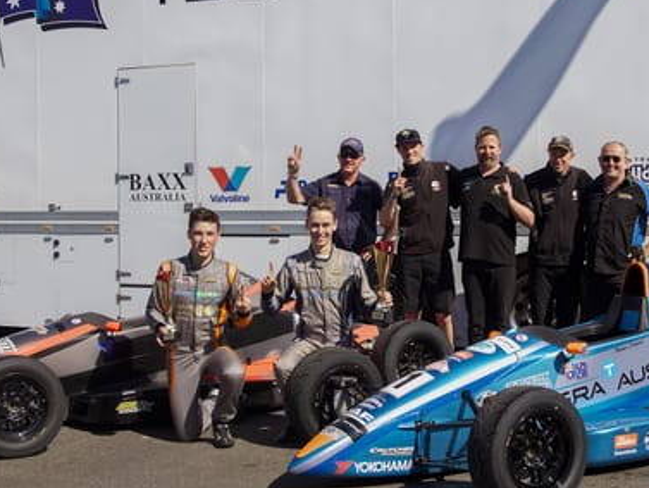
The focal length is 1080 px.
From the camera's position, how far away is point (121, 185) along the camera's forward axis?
982cm

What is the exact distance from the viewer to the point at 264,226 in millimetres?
9135

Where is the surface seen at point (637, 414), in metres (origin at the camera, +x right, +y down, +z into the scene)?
(1.64, 0.89, 5.56)

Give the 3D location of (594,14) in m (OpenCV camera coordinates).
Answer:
(2.02, -1.71, 7.94)

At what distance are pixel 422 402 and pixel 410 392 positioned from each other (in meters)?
0.09

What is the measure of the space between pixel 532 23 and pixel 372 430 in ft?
13.7

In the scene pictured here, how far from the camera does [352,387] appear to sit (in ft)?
20.0

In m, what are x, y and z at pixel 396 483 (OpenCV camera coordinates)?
(0.36, 1.20, 5.37)

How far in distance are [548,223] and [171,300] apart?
2643 mm

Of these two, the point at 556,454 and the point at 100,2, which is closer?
the point at 556,454

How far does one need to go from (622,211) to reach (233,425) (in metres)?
2.92

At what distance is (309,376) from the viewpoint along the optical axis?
19.5ft

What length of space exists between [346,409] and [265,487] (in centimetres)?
84

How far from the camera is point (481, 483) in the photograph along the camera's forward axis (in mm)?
4628

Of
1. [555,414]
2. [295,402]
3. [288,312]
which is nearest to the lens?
[555,414]

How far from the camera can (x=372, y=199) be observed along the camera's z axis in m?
7.89

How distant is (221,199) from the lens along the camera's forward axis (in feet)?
30.6

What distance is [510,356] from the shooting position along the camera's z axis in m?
5.52

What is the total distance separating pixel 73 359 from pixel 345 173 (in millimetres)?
2295

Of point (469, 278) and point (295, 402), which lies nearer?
point (295, 402)

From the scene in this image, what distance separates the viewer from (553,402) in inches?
189

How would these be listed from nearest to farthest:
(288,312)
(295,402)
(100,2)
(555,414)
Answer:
(555,414) < (295,402) < (288,312) < (100,2)

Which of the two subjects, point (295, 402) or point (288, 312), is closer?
point (295, 402)
